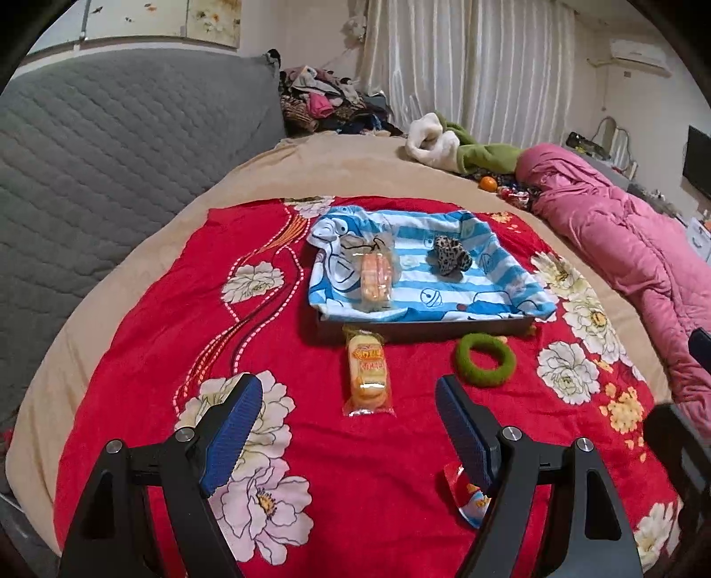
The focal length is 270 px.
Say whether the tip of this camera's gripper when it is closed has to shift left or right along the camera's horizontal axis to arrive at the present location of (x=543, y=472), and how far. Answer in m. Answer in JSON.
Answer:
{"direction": "right", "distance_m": 0.058}

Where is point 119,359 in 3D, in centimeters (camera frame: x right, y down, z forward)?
(-30.7, 7.3, 26.1)

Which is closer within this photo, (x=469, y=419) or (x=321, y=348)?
(x=469, y=419)

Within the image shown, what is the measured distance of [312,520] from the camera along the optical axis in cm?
17.5

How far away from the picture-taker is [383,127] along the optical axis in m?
1.83

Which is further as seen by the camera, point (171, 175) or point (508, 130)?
point (508, 130)

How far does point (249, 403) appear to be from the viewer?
4.03 inches

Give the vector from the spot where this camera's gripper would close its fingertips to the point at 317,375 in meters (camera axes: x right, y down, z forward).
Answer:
(-0.035, 0.041, 0.157)

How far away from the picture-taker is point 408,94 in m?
1.93

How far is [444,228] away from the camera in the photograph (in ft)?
1.56

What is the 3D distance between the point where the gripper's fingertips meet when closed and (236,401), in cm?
5.8

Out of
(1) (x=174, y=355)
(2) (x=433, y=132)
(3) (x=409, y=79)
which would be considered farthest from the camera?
(3) (x=409, y=79)

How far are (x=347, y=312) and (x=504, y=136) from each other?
292.4 cm

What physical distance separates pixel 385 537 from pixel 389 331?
0.22 meters

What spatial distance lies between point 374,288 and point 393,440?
18.1 cm

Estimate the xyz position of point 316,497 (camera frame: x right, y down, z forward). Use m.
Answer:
(-0.030, 0.163, 0.190)

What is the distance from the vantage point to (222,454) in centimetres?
7.2

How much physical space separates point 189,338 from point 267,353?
0.359 ft

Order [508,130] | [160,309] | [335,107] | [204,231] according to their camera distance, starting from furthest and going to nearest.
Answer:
[508,130], [335,107], [204,231], [160,309]

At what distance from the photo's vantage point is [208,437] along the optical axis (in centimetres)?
7.1

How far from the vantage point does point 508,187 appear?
0.78 metres

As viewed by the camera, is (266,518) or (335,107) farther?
(335,107)

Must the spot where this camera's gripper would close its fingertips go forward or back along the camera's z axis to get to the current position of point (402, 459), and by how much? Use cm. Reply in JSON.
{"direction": "forward", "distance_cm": 8.5}

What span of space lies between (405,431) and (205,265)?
0.37 m

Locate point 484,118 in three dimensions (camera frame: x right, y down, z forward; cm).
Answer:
(129.4, -180.6, 199.0)

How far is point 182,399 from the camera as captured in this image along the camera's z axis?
9.69 inches

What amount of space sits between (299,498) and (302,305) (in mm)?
243
